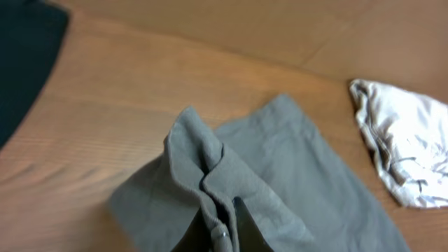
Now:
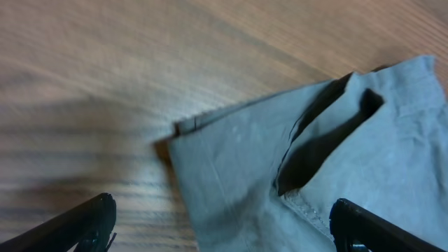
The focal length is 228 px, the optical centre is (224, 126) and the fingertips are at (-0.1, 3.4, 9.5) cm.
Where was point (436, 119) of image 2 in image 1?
[302, 124]
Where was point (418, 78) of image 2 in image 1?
[282, 106]
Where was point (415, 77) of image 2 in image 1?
[280, 106]
